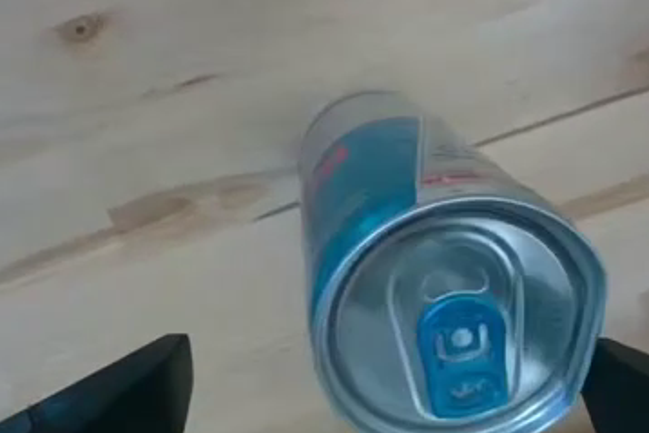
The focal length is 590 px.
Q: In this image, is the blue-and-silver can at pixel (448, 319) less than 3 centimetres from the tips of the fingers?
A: Yes
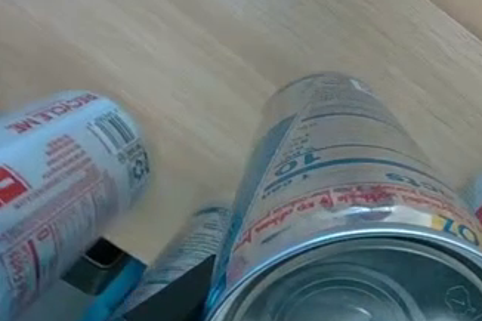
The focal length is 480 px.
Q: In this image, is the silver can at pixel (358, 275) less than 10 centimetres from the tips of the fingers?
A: Yes
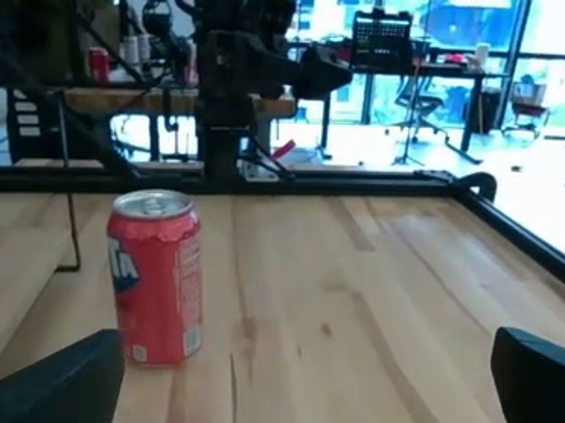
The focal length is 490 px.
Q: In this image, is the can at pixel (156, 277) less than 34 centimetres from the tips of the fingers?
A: Yes
